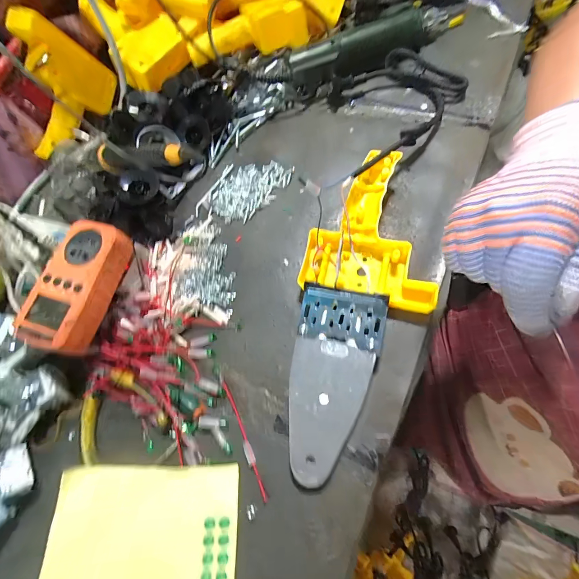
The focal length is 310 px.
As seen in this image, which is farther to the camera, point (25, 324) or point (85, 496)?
point (25, 324)

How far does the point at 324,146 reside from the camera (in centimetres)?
39.2

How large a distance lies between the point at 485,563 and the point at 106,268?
1040mm

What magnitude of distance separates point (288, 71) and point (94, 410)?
1.483 feet

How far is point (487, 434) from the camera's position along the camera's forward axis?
1.079ft

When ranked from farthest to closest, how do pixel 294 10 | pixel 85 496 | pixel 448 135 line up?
1. pixel 294 10
2. pixel 448 135
3. pixel 85 496

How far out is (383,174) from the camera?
12.59 inches

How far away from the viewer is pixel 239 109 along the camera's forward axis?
0.415 m

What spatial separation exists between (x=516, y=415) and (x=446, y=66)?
1.379 ft

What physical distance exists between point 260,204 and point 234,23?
28.6 cm

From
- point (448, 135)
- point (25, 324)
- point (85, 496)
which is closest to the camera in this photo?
point (85, 496)

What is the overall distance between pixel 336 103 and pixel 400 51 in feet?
0.348

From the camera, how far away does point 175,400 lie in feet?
0.959

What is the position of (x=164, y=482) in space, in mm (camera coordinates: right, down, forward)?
(-106, 163, 263)

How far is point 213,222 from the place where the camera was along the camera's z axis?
1.213ft

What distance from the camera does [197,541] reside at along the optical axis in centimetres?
25.4

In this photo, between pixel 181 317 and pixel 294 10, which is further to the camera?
pixel 294 10

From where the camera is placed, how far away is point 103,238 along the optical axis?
12.23 inches

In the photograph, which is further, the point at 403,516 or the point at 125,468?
the point at 403,516

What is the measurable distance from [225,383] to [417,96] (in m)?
0.410

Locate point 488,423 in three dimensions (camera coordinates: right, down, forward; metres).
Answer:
(0.212, 0.143, 0.331)

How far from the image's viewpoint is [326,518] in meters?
0.254

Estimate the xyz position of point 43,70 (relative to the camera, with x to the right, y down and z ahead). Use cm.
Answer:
(-32.1, -28.7, 40.6)
